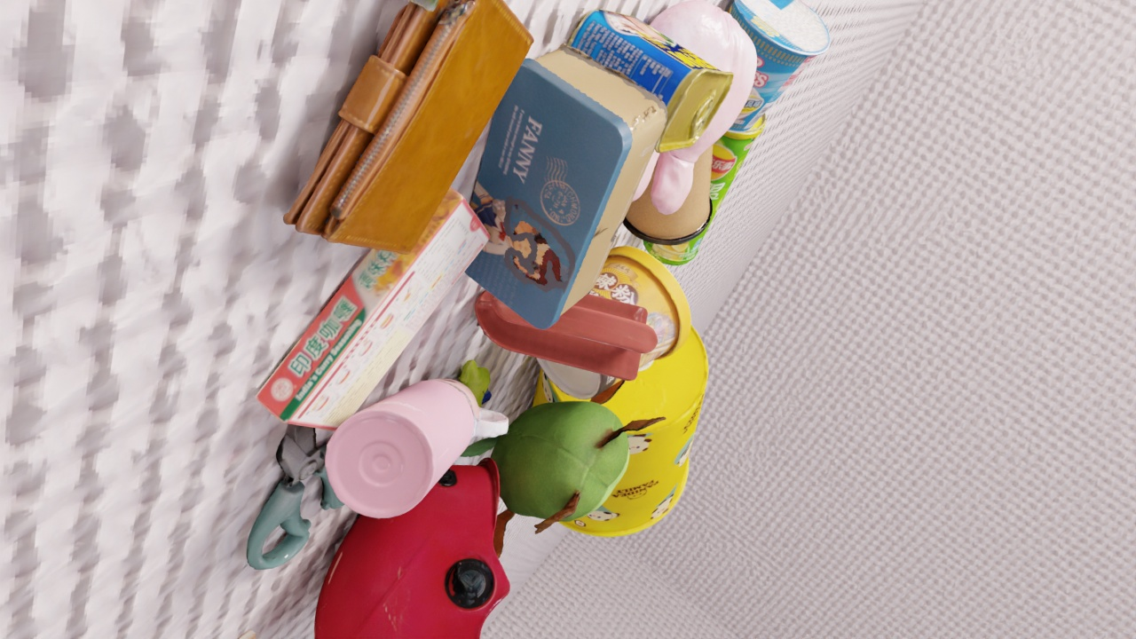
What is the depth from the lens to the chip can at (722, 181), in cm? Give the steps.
Opposite edges: (766, 115), (660, 262)
Physical size across the view ≈ 20.7 cm
Apparent size = sqrt((766 - 660)^2 + (262 - 115)^2) = 181 px
Focal length ≈ 810 px
Depth = focal length * physical size / apparent size = 810 * 20.7 / 181 = 92.6 cm
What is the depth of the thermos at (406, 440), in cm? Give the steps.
Opposite edges: (337, 498), (470, 389)
Physical size across the view ≈ 12.0 cm
Apparent size = sqrt((470 - 337)^2 + (498 - 389)^2) = 172 px
Depth = focal length * physical size / apparent size = 810 * 12.0 / 172 = 56.5 cm
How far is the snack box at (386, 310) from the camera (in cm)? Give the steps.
Opposite edges: (463, 196), (288, 423)
Physical size across the view ≈ 16.8 cm
Apparent size = sqrt((463 - 288)^2 + (423 - 196)^2) = 287 px
Depth = focal length * physical size / apparent size = 810 * 16.8 / 287 = 47.4 cm
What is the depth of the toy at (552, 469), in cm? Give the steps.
Opposite edges: (499, 491), (665, 417)
Physical size across the view ≈ 17.2 cm
Apparent size = sqrt((665 - 499)^2 + (491 - 417)^2) = 182 px
Depth = focal length * physical size / apparent size = 810 * 17.2 / 182 = 76.5 cm
